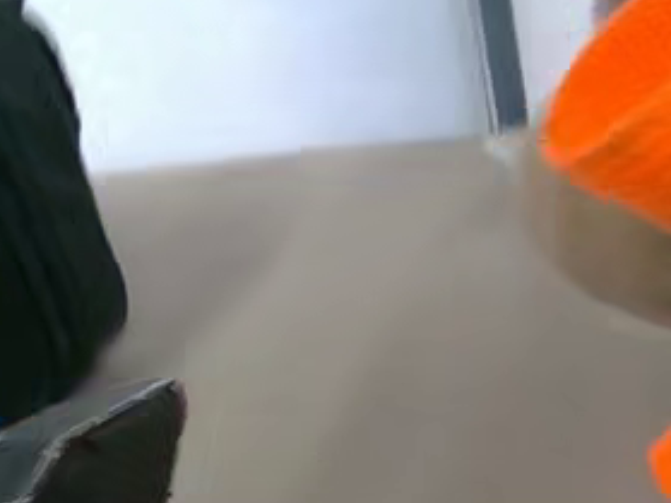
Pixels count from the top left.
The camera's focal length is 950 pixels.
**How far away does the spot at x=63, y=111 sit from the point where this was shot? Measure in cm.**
Around 40.1 cm

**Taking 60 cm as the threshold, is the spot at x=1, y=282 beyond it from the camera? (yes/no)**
No

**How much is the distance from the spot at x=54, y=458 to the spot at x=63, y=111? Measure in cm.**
Around 34.6 cm

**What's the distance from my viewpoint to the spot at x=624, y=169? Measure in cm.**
Around 7.9 cm

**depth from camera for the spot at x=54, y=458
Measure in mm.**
Around 75 mm

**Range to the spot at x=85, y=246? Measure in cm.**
Around 40.2 cm

